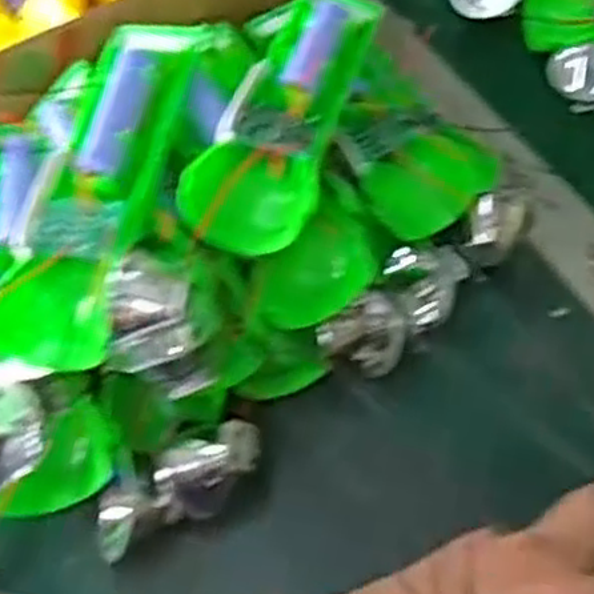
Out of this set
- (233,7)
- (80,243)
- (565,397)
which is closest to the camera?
(80,243)

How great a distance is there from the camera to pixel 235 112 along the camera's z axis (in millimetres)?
388

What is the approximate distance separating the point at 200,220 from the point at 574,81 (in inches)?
9.79

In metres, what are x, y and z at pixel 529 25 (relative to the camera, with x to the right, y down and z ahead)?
(0.140, -0.163, 0.526)

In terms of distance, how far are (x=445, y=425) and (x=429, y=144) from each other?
14.1cm

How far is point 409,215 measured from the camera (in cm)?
42.8

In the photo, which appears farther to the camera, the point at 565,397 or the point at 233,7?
the point at 233,7

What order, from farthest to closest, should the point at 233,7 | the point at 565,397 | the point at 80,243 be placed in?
the point at 233,7 > the point at 565,397 > the point at 80,243

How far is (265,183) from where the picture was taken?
37.8 centimetres

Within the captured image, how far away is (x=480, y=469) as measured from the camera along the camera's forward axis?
45.7cm

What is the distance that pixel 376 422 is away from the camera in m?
0.461

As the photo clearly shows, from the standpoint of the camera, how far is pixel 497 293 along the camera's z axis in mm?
458

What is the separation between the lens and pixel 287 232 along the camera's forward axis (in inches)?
14.64

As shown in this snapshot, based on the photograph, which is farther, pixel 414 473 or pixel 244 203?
pixel 414 473

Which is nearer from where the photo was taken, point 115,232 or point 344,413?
point 115,232

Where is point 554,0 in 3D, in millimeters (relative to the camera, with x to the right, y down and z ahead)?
(156, -180, 525)

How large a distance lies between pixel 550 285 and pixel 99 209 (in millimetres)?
221

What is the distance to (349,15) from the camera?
442 millimetres

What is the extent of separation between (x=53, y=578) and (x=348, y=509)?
131 mm

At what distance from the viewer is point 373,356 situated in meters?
0.439

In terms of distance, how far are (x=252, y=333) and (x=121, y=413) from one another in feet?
0.242

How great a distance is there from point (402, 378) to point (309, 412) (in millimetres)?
48

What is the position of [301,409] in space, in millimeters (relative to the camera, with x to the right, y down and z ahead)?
(3, 54, 455)
